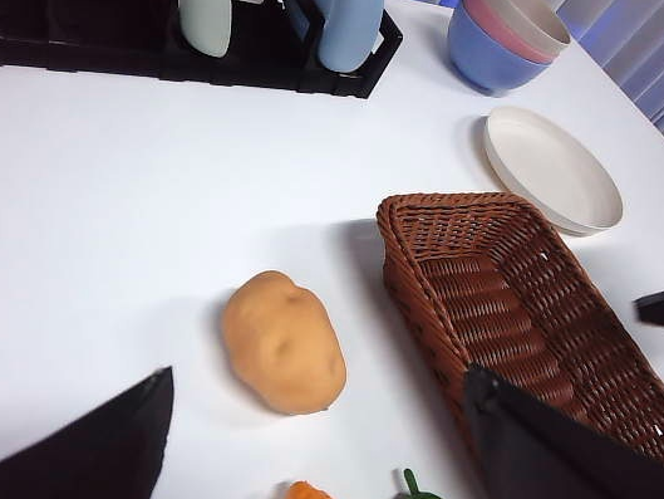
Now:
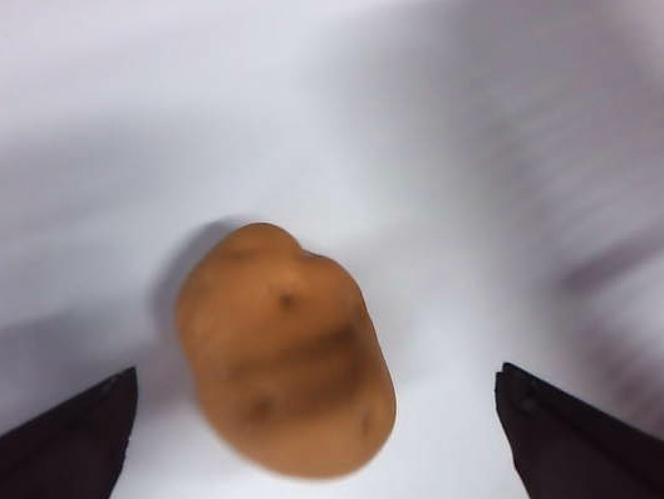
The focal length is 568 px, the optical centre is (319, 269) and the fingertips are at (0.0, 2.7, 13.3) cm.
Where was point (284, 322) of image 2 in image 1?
[289, 309]
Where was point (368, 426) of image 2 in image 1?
[332, 369]
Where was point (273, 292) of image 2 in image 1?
[283, 294]
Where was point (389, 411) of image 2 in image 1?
[343, 369]
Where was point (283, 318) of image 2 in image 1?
[288, 306]
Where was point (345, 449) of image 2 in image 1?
[321, 377]
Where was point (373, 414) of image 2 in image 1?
[334, 364]
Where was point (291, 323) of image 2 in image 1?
[292, 310]
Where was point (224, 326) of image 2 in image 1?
[259, 307]
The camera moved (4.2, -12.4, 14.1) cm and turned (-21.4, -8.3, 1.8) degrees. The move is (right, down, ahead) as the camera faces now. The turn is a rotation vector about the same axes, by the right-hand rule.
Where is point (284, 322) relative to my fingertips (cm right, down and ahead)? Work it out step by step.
Same point in image 1: (289, 309)
Lens distortion: small
With the camera's turn undone = (289, 309) rotated by (21.4, 8.3, -1.8) degrees = (371, 90)
Shift in y = 90 - 322 = -232 px
Pixels from centre = 90 - 269 = -179 px
Depth = (focal length * move down - pixels from centre * move ahead) / shift = (568 * (-12.4) - (-179) * 14.1) / (-232) = (-7043.2 - (-2523.9)) / (-232) = -4519.3 / (-232) = 19.5 cm
Right of the camera = (x - centre x) * depth / focal length = (284 - 319) * 19.5 / 568 = -1.2 cm
Down from the camera = (y - centre y) * depth / focal length = (322 - 269) * 19.5 / 568 = 1.8 cm
Offset = (right, down, depth) - fingertips = (-1.2, 1.8, 19.5) - (0.0, 2.7, 13.3) = (-1.2, -0.9, 6.2) cm
If I closed now, would that point be between the fingertips? no
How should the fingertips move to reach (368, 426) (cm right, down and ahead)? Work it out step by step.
Same point in image 1: (332, 369)
Lens distortion: small
With the camera's turn undone = (332, 369) rotated by (21.4, 8.3, -1.8) degrees = (416, 152)
Shift in y = 152 - 426 = -274 px
Pixels from centre = 152 - 269 = -117 px
Depth = (focal length * move down - pixels from centre * move ahead) / shift = (568 * (-12.4) - (-117) * 14.1) / (-274) = (-7043.2 - (-1649.7)) / (-274) = -5393.5 / (-274) = 19.7 cm
Right of the camera = (x - centre x) * depth / focal length = (368 - 319) * 19.7 / 568 = 1.7 cm
Down from the camera = (y - centre y) * depth / focal length = (426 - 269) * 19.7 / 568 = 5.4 cm
Offset = (right, down, depth) - fingertips = (1.7, 5.4, 19.7) - (0.0, 2.7, 13.3) = (1.7, 2.7, 6.4) cm
If I closed now, would that point be between the fingertips? no
